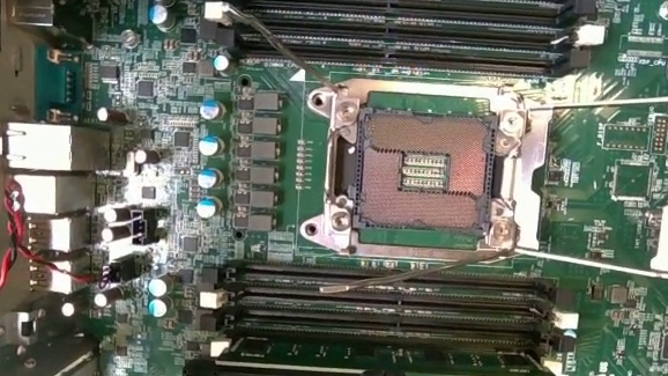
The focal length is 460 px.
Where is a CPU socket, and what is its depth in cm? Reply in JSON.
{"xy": [409, 172], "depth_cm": 19.9}
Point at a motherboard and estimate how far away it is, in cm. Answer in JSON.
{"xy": [498, 118], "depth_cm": 19.4}
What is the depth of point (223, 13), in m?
0.176
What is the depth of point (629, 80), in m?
0.194
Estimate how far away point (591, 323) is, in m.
0.205
